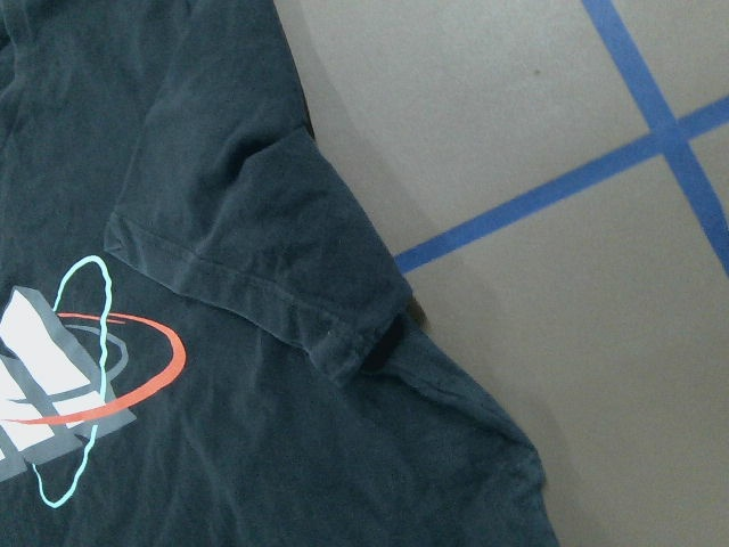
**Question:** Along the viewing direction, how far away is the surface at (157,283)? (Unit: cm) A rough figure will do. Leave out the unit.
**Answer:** 30

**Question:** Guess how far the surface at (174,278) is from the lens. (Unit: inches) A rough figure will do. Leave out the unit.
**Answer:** 11

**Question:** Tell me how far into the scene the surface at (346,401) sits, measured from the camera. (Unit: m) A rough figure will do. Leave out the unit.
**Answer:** 0.26

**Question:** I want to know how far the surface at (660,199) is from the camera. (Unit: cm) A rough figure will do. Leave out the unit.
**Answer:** 22

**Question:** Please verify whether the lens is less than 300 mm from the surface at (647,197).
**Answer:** yes

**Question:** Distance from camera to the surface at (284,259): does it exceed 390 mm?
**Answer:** no

